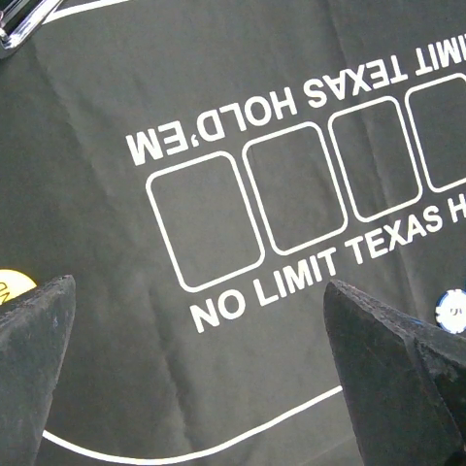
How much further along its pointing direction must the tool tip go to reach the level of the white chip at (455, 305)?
about 111 millimetres
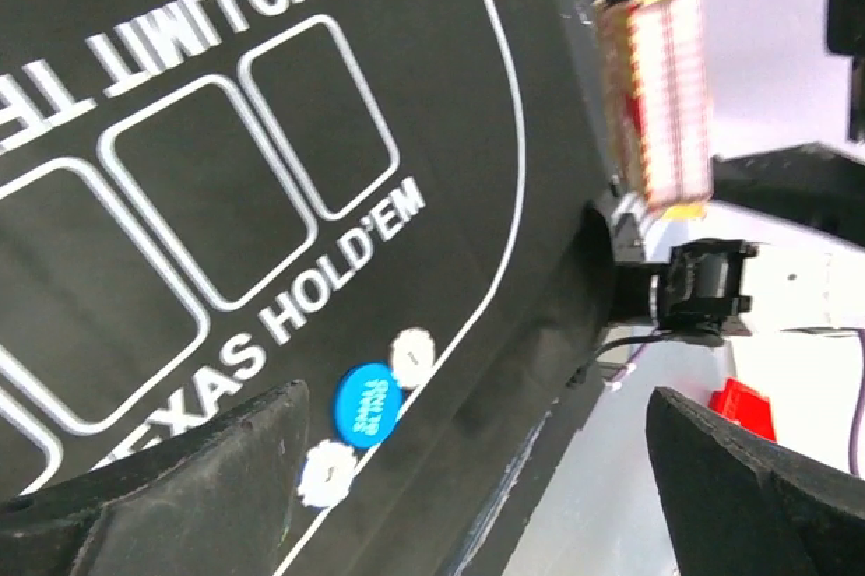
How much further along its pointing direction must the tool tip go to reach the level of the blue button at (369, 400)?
about 113 millimetres
